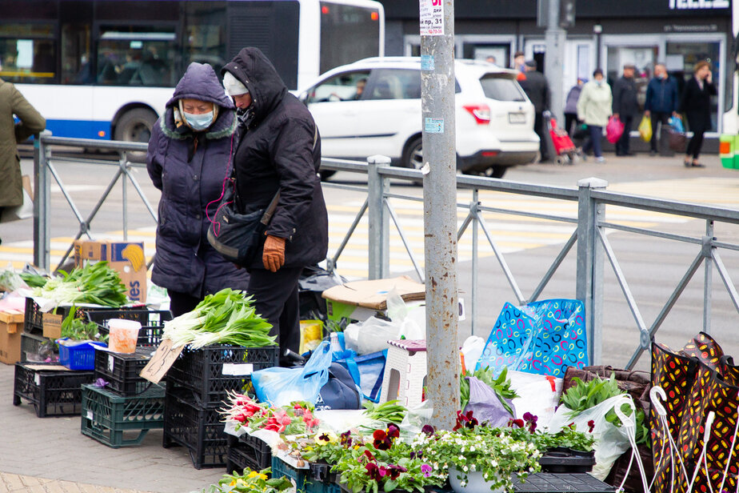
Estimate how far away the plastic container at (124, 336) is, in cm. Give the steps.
Opposite edges: (124, 319), (124, 353)
Real span ≈ 18.0 cm
Apparent span = 353 - 319 = 34 px
Focal length ≈ 1980 px
Depth = focal length × real span / apparent span = 1980 × 18.0 / 34 = 1048.2 cm
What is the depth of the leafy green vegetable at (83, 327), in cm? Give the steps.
Opposite edges: (60, 335), (108, 335)
Real span ≈ 27.1 cm
Apparent span = 108 - 60 = 48 px
Depth = focal length × real span / apparent span = 1980 × 27.1 / 48 = 1117.9 cm
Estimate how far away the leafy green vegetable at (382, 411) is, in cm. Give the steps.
Opposite edges: (364, 411), (407, 411)
Real span ≈ 17.2 cm
Apparent span = 407 - 364 = 43 px
Depth = focal length × real span / apparent span = 1980 × 17.2 / 43 = 792.0 cm
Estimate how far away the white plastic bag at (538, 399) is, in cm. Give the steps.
Opposite edges: (538, 374), (538, 426)
Real span ≈ 23.9 cm
Apparent span = 426 - 374 = 52 px
Depth = focal length × real span / apparent span = 1980 × 23.9 / 52 = 910.0 cm
